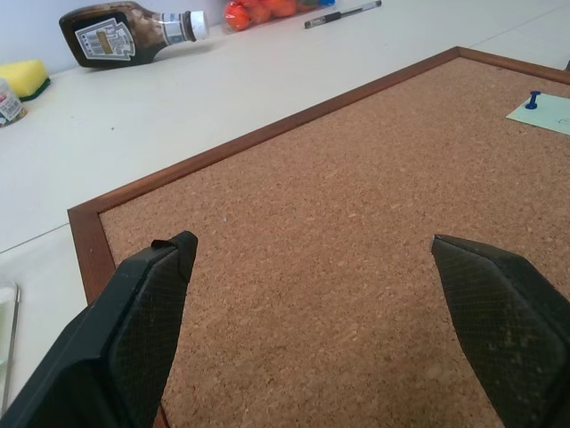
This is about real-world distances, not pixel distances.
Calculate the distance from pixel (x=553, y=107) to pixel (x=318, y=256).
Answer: approximately 22.6 centimetres
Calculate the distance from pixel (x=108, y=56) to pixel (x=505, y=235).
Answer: approximately 55.5 centimetres
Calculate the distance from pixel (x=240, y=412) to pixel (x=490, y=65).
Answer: approximately 36.2 centimetres
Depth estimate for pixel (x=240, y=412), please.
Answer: approximately 13.4 centimetres
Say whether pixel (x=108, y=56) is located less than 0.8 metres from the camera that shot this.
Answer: yes
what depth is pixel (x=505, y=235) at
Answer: approximately 17.9 centimetres
